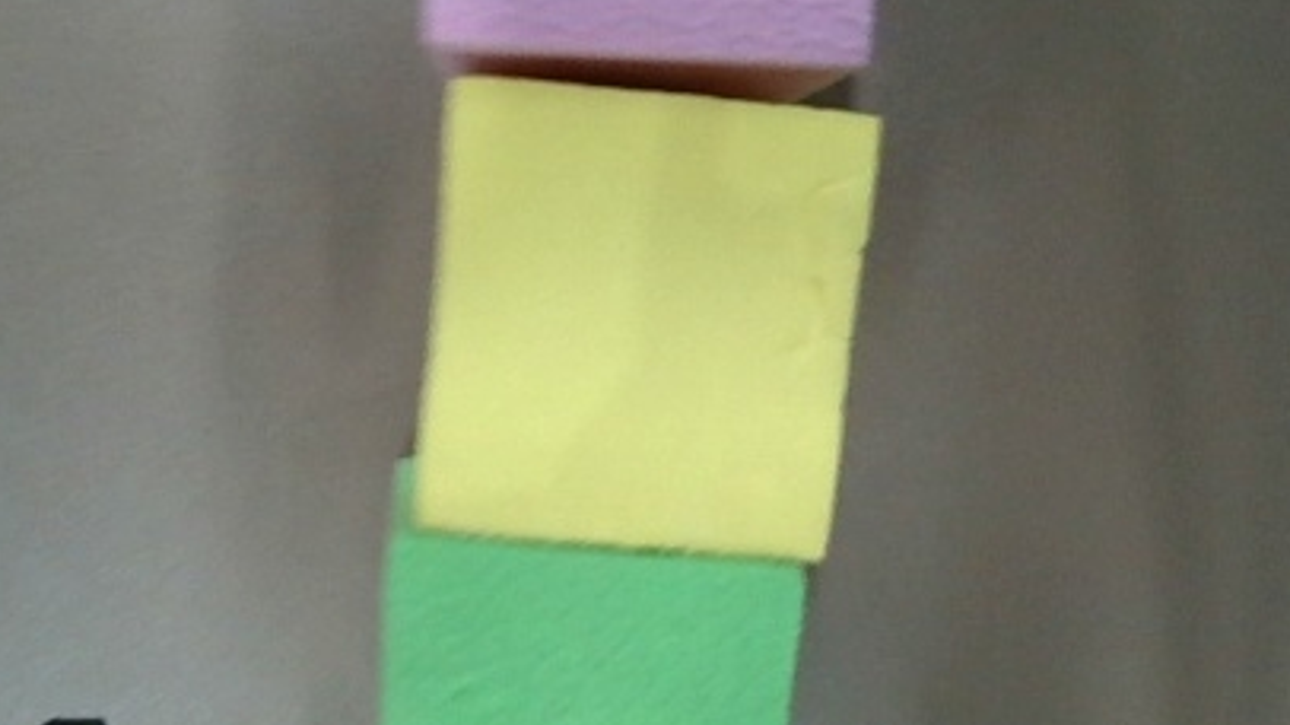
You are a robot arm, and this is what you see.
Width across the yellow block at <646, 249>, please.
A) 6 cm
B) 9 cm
A
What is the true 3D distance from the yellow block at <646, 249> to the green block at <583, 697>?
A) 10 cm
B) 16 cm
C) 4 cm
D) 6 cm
D
